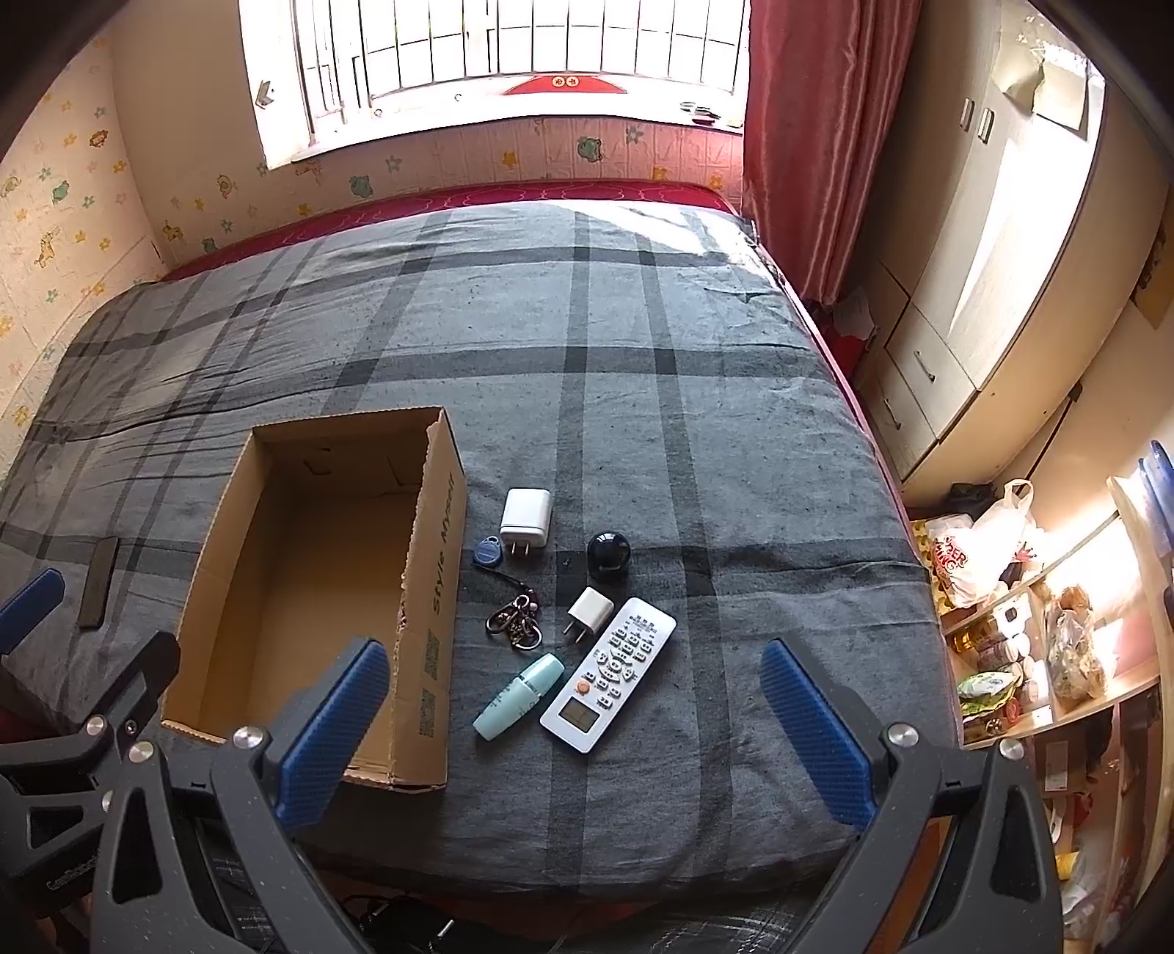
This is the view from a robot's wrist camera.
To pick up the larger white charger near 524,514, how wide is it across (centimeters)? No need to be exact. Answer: 5 cm
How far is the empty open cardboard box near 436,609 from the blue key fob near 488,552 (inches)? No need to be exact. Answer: 4 in
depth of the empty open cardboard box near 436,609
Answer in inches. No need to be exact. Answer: 13 in
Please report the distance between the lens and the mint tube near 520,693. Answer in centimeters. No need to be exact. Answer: 33 cm
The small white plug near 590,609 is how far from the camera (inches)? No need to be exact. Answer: 14 in
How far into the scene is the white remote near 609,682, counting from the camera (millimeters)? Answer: 337 mm
